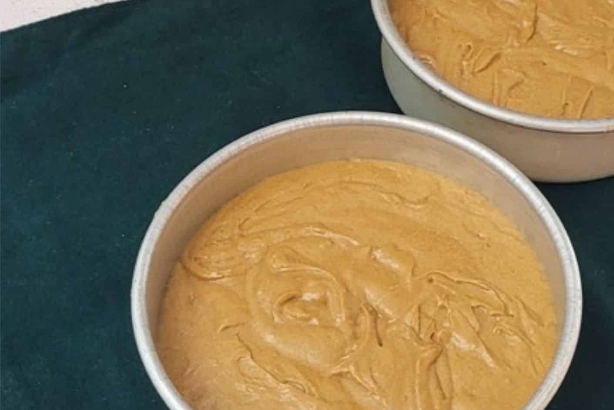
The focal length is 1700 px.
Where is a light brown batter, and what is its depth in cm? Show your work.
Position in the image: (358, 318)
Opposite edges: (160, 322), (551, 315)
Size in the image = sqrt((551 - 160)**2 + (322 - 315)**2) = 391 px
Physical size ~ 18.6 cm
Distance from the camera = focal length * physical size / size in the image = 1700 * 18.6 / 391 = 80.9 cm
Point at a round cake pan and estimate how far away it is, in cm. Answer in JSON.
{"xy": [307, 152], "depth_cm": 86.7}
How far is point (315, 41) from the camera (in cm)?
97.6
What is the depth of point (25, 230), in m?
0.884
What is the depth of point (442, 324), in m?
0.809
